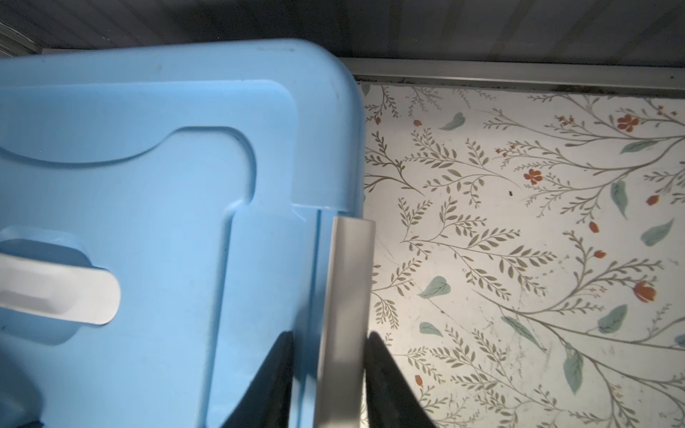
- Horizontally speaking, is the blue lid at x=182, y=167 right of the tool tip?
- nope
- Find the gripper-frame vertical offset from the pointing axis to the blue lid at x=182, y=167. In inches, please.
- Go 2.1 inches up.
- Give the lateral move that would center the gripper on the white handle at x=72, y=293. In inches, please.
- About 4.9 inches to the left.
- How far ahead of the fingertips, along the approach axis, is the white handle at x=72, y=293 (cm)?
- 2.7 centimetres.
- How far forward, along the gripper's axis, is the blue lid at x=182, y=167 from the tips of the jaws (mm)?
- 48 millimetres in the pointing direction.
